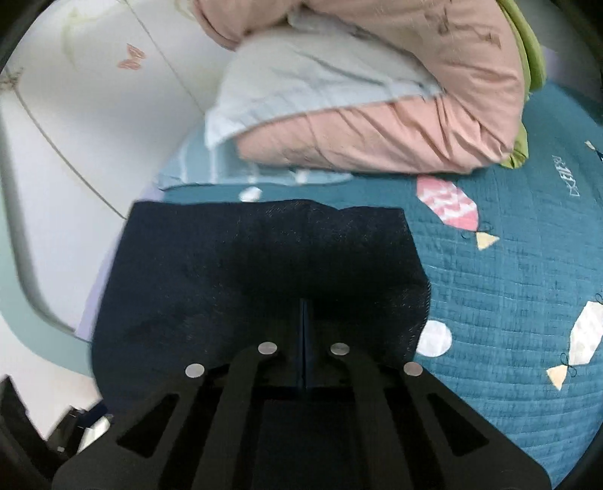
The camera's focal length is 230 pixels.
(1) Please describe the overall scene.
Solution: A black gripper is positioned at a dark piece of fabric lying on a teal quilted cover decorated with pale and pink shapes. Behind it is a bundle of pink and white bedding with a green edge. A pale surface with thin lines and a small butterfly-like motif is visible on the left.
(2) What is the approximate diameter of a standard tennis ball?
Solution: A standard tennis ball is approximately 6.7 centimetres in diameter.
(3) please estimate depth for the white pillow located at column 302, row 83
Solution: 25.2 cm
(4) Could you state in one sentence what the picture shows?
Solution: The picture shows a black gripper at a dark cloth on a patterned teal quilted cover, with pink and white bedding bundled behind it.
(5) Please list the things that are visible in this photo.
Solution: The photo shows a dark folded cloth, a teal quilted cover with a fish-like pattern, bundled pink and white bedding, some green fabric, and a black gripper.
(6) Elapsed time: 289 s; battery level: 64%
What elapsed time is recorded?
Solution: 289 seconds
